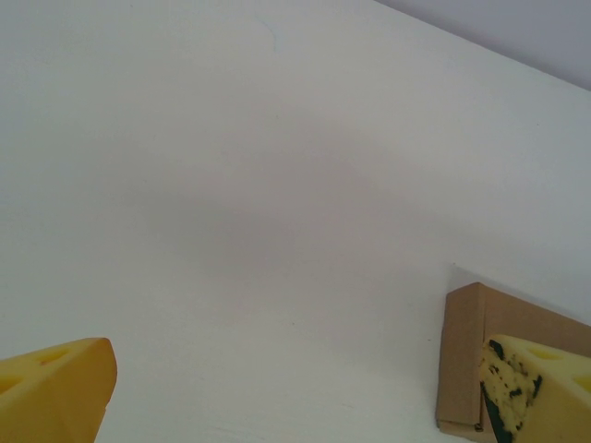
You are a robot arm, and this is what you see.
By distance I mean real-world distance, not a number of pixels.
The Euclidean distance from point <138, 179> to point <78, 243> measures 6.4 cm.
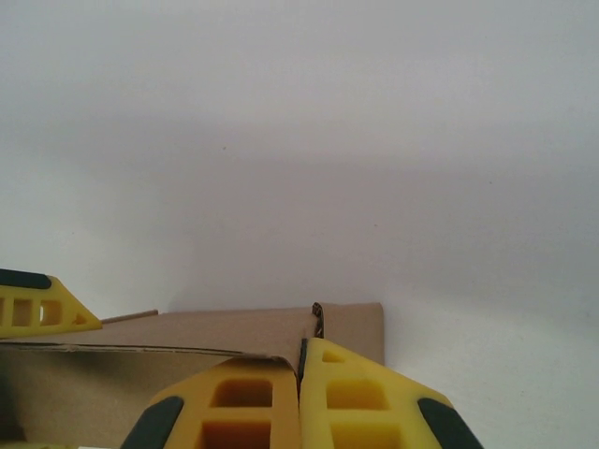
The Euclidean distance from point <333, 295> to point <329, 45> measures 17.8 cm.
